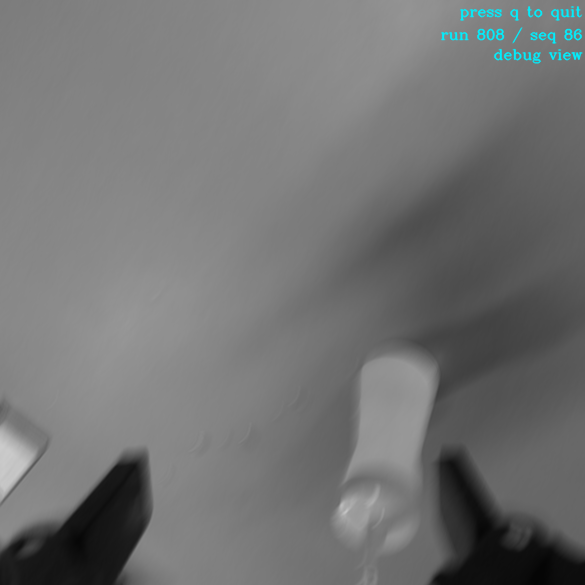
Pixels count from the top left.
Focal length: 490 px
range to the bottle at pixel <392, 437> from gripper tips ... 0.205 meters.
